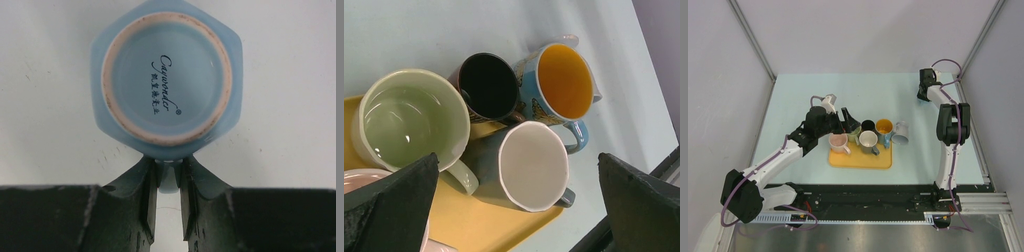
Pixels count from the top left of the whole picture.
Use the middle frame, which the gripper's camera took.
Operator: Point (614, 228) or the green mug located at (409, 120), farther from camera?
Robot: The green mug located at (409, 120).
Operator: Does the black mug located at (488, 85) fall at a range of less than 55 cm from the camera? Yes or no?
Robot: Yes.
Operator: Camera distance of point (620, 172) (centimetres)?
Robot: 11.5 cm.
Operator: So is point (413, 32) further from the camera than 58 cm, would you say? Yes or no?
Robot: No.
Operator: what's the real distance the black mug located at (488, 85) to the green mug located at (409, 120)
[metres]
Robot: 0.092 m.
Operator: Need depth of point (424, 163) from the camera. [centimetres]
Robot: 13.2 cm.
